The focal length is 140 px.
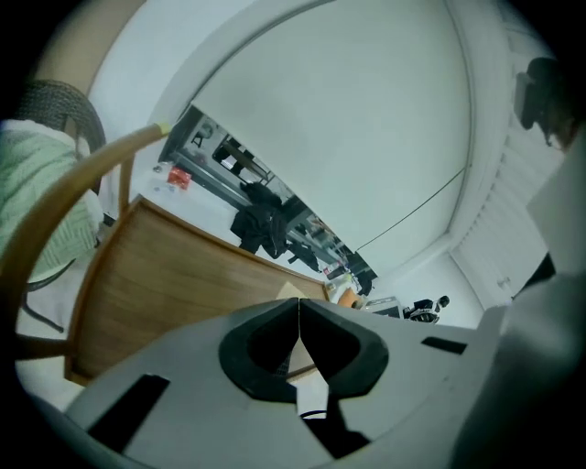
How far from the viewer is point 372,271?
232.1cm

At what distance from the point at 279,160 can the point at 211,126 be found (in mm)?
1042

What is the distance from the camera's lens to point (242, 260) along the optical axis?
316 millimetres

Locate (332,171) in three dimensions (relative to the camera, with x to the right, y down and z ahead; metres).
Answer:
(0.218, -0.353, 0.752)

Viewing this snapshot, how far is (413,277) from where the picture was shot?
2.30 m

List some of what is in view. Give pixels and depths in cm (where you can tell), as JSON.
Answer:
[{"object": "green knit", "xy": [37, 193]}, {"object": "wooden shelf", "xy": [173, 276], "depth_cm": 17.9}]

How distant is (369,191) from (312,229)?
944 millimetres

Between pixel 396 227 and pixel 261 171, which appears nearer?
pixel 396 227

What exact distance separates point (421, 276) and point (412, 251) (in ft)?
2.85

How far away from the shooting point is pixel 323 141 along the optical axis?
2.037 ft

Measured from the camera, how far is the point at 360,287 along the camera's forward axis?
2.17 meters

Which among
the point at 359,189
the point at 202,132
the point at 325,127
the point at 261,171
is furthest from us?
the point at 261,171

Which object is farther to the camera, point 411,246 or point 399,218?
point 411,246

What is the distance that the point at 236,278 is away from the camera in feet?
0.92

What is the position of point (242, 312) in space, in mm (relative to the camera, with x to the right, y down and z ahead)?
(-34, 51, 78)

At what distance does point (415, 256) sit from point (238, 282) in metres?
3.21

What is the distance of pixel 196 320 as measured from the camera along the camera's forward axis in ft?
0.57

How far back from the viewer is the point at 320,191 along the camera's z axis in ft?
2.73
